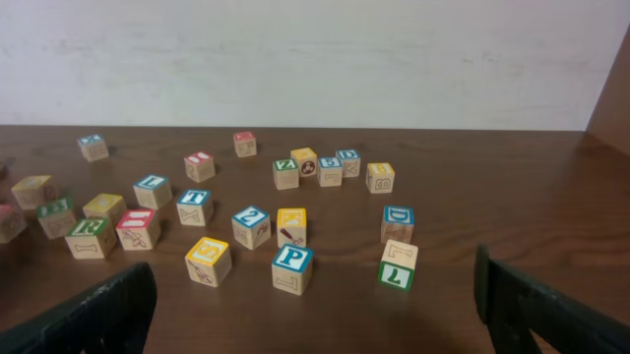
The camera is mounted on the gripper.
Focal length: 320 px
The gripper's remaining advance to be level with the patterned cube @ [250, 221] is 21.1 cm.
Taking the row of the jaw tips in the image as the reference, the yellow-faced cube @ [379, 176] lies above it.
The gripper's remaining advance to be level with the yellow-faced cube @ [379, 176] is 31.5 cm.
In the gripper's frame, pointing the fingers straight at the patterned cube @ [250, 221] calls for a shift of 6.5 cm left and 11.1 cm down.
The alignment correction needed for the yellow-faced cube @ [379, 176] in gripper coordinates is 8.7 cm right and 10.6 cm down.
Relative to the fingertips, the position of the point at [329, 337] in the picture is lower.
